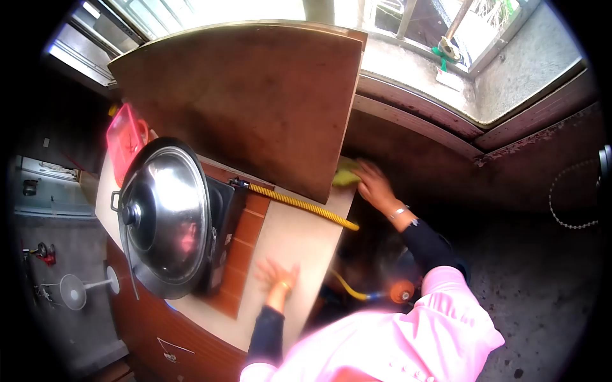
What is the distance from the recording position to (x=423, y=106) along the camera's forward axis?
0.799 ft

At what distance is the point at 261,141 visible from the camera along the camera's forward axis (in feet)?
1.262

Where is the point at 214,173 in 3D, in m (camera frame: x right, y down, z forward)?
(-0.337, -0.071, 0.593)

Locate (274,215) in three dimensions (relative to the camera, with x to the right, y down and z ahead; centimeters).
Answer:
(-12.1, 6.1, 58.2)

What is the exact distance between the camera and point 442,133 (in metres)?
0.274

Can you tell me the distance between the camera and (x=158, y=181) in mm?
380

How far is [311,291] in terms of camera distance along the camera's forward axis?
1.734 ft

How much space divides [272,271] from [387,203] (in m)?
0.383

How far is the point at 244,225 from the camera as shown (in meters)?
0.574

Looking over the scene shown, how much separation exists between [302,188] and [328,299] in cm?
86.1

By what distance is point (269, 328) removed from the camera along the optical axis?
1.136 ft

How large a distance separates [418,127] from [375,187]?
19.2cm

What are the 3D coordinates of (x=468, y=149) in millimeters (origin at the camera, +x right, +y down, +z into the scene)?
(282, -84, 271)

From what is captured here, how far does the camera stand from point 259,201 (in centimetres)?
57.2

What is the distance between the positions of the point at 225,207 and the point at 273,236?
176mm

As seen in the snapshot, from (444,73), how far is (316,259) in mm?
609

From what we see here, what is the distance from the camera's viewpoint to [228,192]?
1.549 feet
